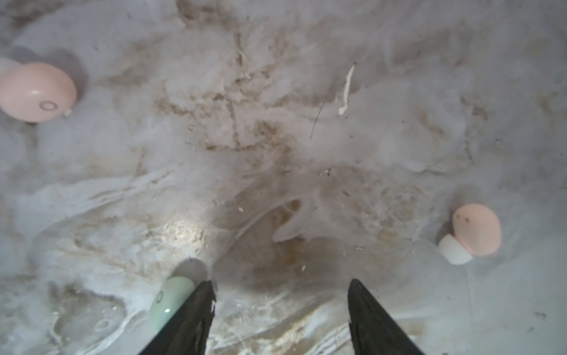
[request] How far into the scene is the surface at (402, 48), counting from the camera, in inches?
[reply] 3.3 in, roughly.
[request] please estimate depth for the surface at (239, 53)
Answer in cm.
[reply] Roughly 8.1 cm.
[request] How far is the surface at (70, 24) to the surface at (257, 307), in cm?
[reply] Around 13.3 cm, point to point.
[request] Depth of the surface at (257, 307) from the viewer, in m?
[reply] 0.105 m.
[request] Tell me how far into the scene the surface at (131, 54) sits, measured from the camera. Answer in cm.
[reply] Approximately 7.8 cm.
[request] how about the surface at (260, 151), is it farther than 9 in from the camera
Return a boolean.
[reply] false
